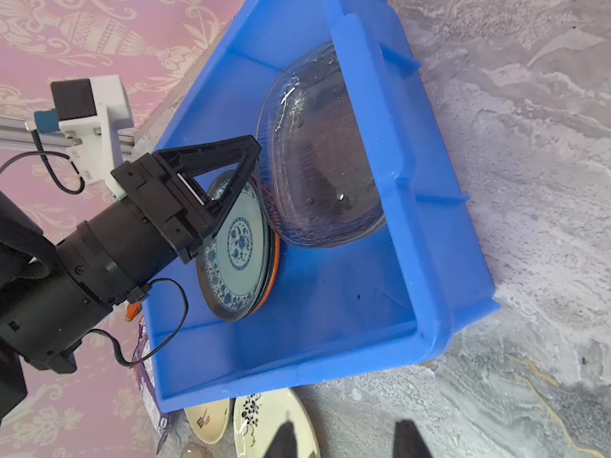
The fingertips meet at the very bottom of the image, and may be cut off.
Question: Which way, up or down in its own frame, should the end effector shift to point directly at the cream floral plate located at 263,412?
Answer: Shift down.

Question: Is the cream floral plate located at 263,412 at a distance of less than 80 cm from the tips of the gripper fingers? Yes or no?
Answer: yes

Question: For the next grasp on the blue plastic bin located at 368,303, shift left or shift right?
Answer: I'd say right.

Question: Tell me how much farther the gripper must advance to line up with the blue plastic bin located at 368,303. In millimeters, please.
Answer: Estimated 190 mm.

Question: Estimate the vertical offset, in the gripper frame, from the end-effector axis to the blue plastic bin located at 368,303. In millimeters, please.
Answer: Move 106 mm down.

